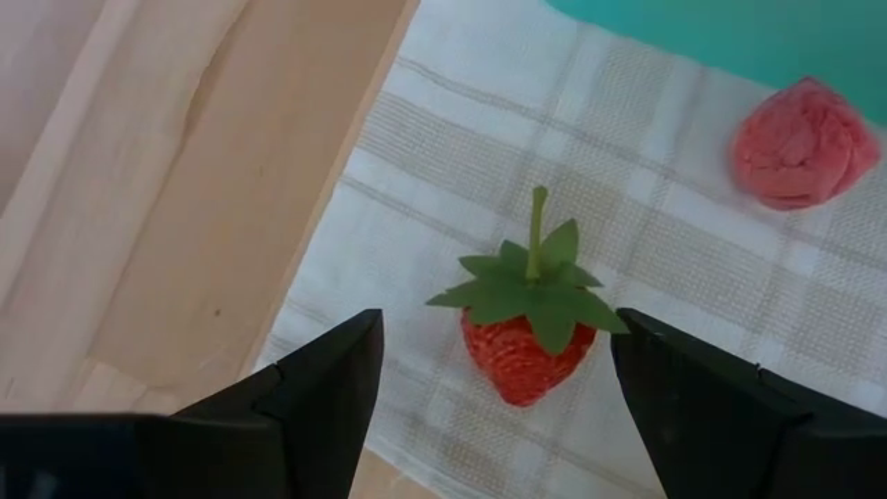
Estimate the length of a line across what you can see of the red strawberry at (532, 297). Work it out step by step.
Actual size ≈ 3.1 cm
Edge pixels: (467, 349), (574, 265)
Apparent size = sqrt((574 - 467)^2 + (349 - 265)^2) = 136 px
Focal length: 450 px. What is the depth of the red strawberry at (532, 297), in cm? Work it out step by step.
Depth = focal length * actual size / apparent size = 450 * 3.1 / 136 = 10.3 cm
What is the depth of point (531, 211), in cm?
11.7
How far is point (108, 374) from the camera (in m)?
0.127
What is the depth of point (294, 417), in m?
0.071
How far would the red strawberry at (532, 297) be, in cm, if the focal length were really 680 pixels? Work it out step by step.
Depth = focal length * actual size / apparent size = 680 * 3.1 / 136 = 15.5 cm
